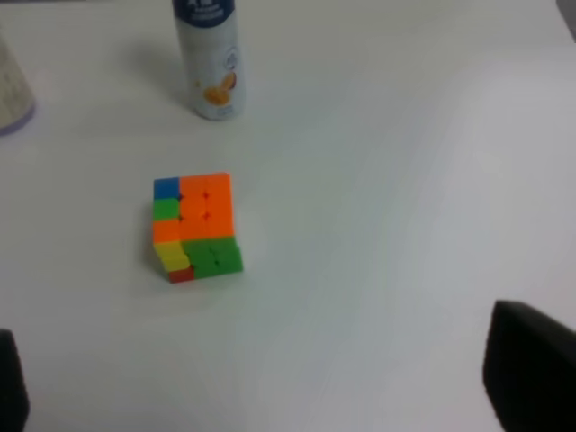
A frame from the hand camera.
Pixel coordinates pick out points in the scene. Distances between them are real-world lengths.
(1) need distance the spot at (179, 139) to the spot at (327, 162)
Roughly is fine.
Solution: 0.13 meters or so.
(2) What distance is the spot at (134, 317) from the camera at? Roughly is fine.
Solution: The camera is 0.39 meters from the spot at (134, 317).
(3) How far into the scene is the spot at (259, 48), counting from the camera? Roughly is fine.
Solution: Maybe 0.54 meters.
